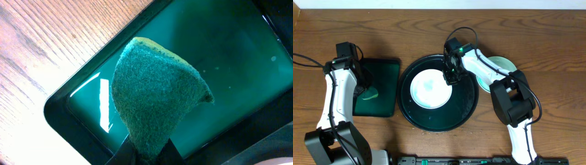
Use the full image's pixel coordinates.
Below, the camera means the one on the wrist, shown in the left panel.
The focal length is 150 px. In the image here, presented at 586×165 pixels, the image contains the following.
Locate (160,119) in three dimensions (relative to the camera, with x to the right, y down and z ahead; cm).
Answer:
(0.6, 1.7, 6.9)

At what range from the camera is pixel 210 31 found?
17.8 cm

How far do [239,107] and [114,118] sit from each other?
17.2cm

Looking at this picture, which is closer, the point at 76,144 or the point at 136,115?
the point at 136,115

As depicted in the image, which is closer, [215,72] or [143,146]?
[143,146]

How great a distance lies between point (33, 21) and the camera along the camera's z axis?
7.26 inches

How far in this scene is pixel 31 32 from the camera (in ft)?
0.615

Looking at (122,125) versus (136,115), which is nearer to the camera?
(136,115)

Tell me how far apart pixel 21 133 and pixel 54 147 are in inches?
2.11

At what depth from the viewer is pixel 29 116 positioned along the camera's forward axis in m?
0.216

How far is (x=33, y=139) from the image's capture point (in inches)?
8.84

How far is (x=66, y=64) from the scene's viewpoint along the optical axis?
7.70 inches

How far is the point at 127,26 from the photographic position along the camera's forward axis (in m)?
0.165

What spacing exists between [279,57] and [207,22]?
10.0 cm

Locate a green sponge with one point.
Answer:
(156,92)

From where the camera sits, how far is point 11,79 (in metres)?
0.203

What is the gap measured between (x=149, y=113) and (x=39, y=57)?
0.646 ft

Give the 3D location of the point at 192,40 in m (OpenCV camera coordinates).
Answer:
(0.056, -0.052, 0.182)
